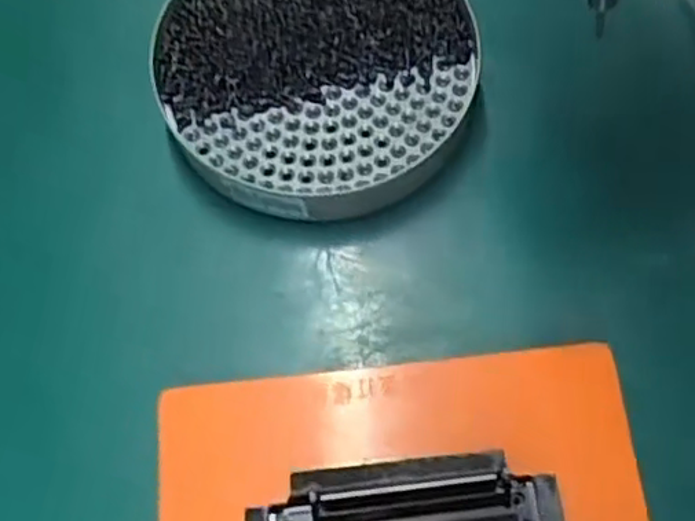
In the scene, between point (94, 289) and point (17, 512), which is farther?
point (94, 289)

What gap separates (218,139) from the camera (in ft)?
0.947

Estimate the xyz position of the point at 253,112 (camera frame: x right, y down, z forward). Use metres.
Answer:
(-0.033, -0.053, 0.291)

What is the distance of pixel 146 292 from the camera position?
283 millimetres

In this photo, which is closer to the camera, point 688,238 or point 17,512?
point 17,512

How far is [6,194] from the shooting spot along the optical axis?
1.032ft

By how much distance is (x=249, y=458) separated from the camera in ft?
0.783

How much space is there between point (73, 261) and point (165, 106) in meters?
0.064

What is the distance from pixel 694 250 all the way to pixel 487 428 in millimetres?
104

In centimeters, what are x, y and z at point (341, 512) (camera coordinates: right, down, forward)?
(-0.1, 7.2, 23.2)

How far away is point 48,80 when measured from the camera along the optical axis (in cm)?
33.0

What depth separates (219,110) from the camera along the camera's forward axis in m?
0.291

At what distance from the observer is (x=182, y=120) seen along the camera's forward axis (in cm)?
29.1

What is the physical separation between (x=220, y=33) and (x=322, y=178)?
6.7 cm

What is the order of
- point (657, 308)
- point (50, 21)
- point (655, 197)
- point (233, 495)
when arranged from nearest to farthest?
1. point (233, 495)
2. point (657, 308)
3. point (655, 197)
4. point (50, 21)

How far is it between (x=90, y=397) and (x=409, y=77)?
6.10 inches

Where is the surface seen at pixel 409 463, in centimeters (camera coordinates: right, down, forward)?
(1.8, 6.0, 23.7)

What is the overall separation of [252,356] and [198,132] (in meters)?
0.081

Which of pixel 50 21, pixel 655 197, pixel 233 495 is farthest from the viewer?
pixel 50 21

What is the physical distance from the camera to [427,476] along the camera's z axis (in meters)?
0.235

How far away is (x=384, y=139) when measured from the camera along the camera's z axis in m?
0.286

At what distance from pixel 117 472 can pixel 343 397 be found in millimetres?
79
